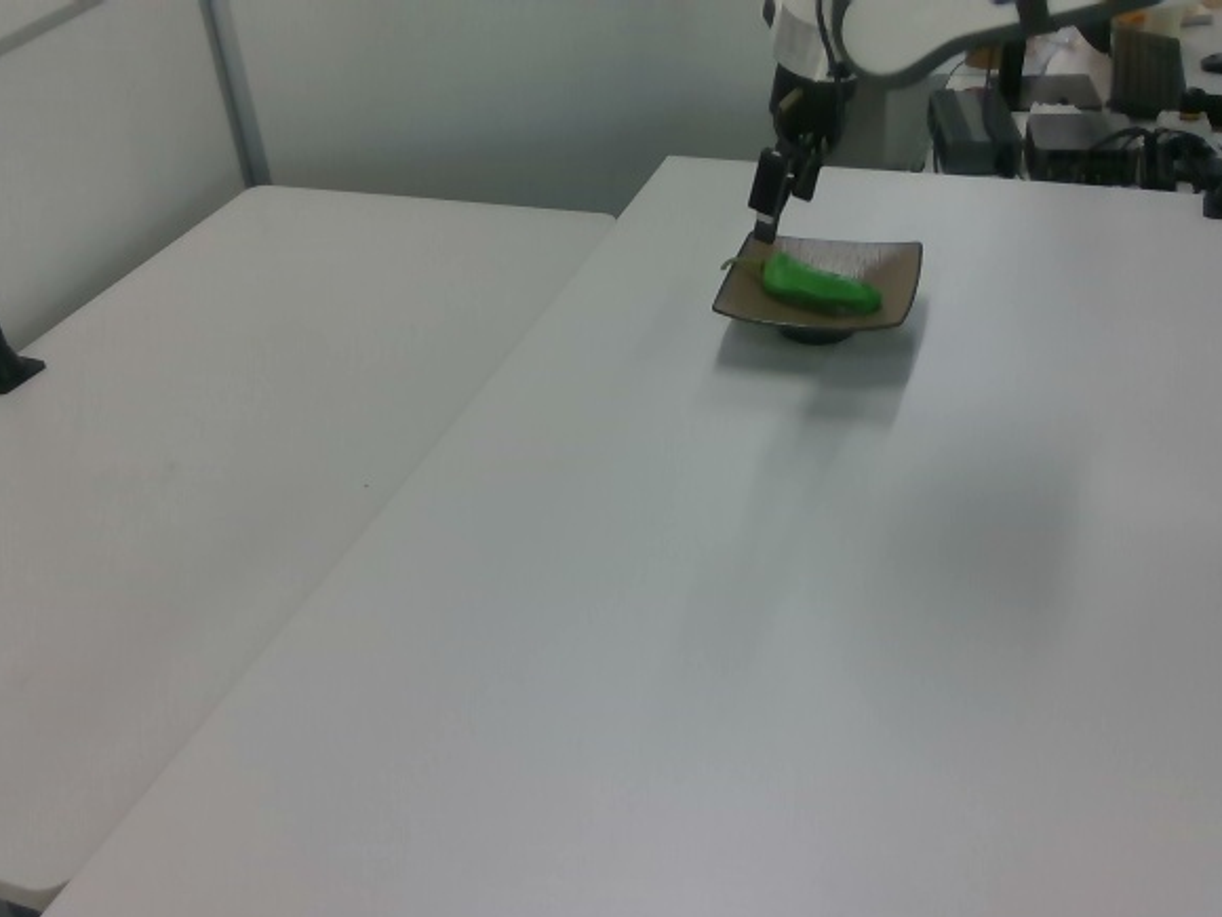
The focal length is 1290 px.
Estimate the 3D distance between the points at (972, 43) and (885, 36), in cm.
6.4
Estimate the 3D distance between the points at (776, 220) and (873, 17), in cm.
27.9
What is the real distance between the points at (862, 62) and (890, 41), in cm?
2.9
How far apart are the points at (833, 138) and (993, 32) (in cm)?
32.9
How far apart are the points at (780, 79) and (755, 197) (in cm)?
10.7
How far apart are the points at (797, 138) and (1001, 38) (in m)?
0.26
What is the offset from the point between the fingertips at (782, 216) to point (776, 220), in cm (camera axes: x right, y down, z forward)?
-1.4, 1.6, -5.3
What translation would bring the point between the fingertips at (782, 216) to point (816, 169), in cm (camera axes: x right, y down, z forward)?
3.4, -4.6, -0.1
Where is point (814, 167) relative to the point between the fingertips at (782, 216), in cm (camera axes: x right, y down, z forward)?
3.2, -4.8, -0.1
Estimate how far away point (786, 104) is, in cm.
117.4
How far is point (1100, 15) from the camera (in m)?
0.92
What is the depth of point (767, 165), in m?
1.19
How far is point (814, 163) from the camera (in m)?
1.29
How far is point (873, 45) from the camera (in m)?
0.99
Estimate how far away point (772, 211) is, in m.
1.21
